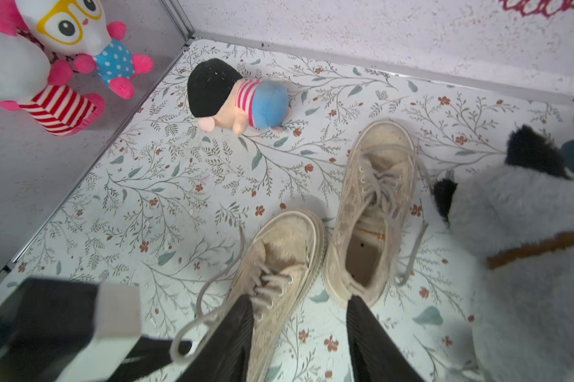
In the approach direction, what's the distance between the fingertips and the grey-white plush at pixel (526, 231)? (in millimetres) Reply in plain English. Looks like 103 millimeters.
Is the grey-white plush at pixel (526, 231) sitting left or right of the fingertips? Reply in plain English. My answer: right.
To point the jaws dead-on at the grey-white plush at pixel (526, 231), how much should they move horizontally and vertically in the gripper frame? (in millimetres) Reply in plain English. The gripper should go 214 millimeters to the right and 38 millimeters down.
